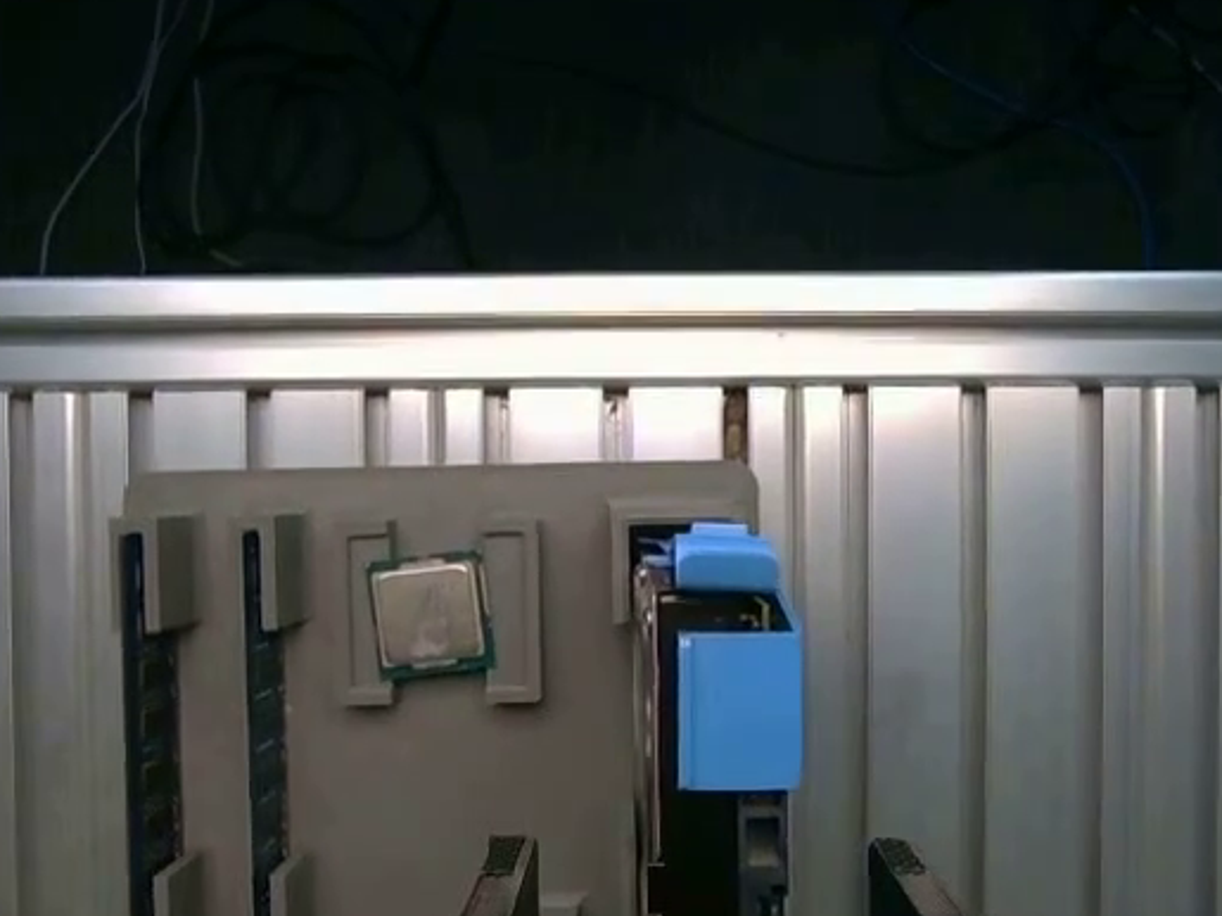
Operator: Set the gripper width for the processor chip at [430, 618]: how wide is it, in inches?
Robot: 1.4 in
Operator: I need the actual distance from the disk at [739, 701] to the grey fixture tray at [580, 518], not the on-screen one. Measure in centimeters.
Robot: 15.8 cm
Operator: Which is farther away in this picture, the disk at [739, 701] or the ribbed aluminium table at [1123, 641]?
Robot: the ribbed aluminium table
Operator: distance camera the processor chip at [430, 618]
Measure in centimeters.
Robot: 29.3 cm
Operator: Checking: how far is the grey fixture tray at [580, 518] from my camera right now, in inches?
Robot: 12.0 in
